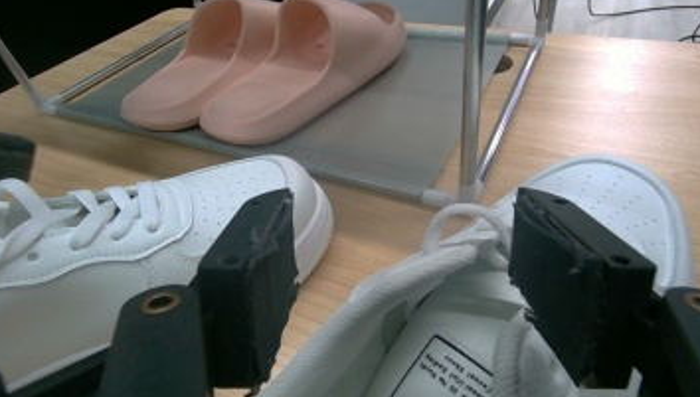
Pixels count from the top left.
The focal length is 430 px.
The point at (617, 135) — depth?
0.319 meters
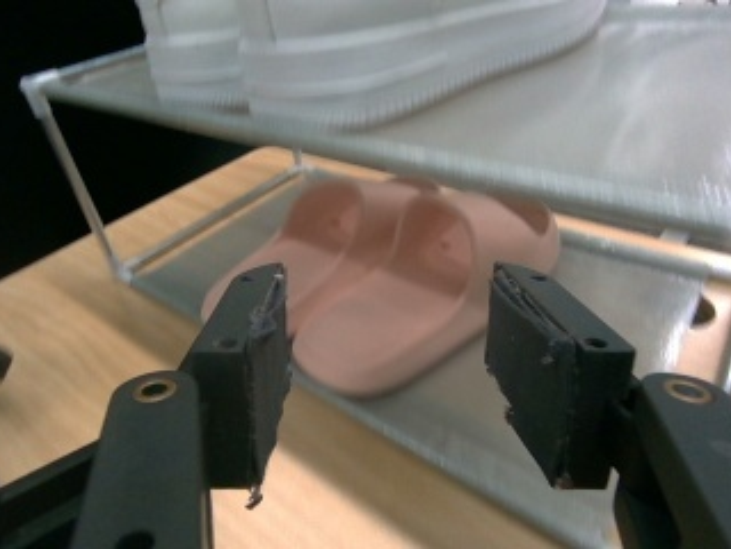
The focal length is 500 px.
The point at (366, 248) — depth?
0.406 meters
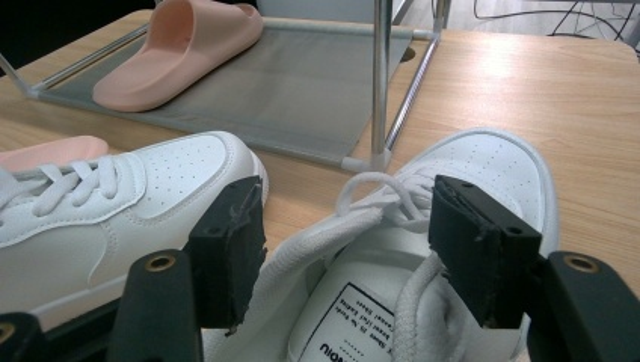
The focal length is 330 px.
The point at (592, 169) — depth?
0.253 meters
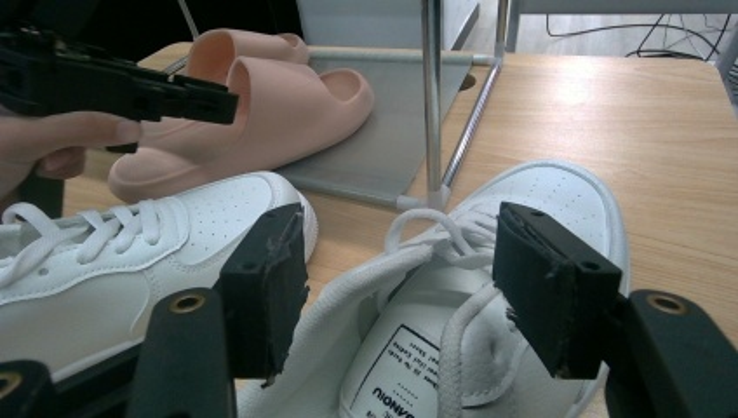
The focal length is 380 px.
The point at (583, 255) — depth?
0.073 meters
